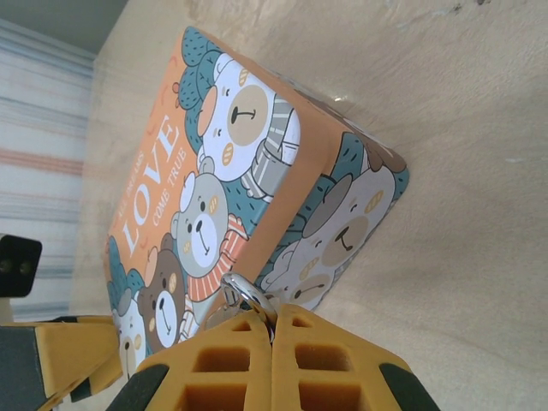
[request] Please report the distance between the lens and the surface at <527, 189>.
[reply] Approx. 11.6 cm.
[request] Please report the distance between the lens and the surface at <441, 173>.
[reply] Approx. 13.9 cm.
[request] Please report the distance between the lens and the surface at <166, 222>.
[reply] Approx. 16.8 cm.
